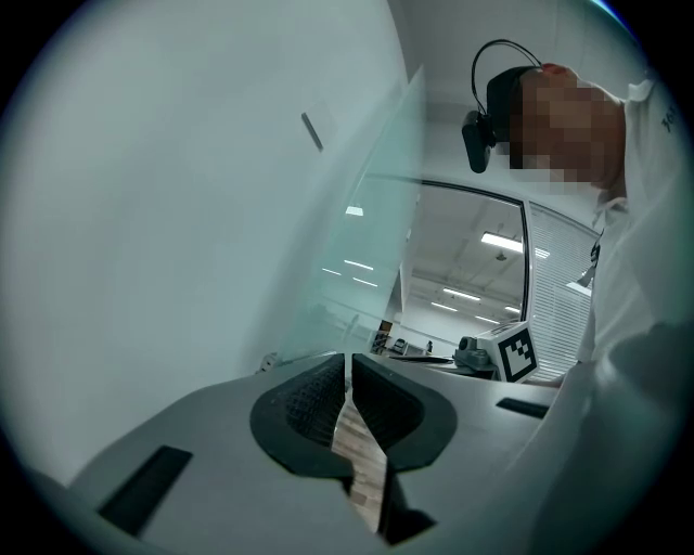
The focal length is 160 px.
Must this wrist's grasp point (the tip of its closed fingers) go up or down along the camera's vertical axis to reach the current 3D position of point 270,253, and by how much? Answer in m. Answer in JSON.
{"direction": "up", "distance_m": 0.093}

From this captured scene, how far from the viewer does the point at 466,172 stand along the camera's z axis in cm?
108.5

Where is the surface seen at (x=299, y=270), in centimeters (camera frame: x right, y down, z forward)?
(-9.9, -1.3, 34.1)

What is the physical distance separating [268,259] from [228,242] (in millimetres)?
77

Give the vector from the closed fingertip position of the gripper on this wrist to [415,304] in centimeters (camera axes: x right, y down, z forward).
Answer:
(258.2, 97.9, 569.4)

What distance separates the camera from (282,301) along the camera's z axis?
32.1 centimetres

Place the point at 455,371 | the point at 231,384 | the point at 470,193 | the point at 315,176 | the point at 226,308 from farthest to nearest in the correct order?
the point at 470,193 > the point at 315,176 > the point at 226,308 > the point at 455,371 > the point at 231,384

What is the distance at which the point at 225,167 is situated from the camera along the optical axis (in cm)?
15.4

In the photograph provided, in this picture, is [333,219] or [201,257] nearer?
[201,257]

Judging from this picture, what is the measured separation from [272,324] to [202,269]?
179mm

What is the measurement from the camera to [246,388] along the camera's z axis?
61 mm

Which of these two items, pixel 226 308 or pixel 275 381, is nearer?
pixel 275 381

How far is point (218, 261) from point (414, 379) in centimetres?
25.0

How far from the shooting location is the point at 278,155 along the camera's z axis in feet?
0.70

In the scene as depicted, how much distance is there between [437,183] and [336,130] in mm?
1278

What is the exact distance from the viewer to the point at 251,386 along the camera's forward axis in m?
0.06

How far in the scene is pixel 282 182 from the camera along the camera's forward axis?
23.9cm

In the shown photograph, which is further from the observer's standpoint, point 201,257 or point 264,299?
point 264,299

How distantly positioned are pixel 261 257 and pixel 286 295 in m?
0.10

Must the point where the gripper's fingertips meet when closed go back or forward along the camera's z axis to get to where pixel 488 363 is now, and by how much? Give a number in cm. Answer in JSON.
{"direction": "forward", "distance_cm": 2.9}

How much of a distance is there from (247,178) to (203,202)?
2.76 inches

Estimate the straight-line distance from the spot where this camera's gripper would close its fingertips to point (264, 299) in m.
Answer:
0.23

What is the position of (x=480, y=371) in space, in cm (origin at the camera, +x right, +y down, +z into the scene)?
(14.6, 10.4, 13.4)

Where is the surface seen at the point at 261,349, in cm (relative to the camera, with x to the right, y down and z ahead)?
(-17.2, 14.9, 29.6)

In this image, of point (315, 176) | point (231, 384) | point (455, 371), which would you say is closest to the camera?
point (231, 384)

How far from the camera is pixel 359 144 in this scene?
0.39 m

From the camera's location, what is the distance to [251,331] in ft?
0.86
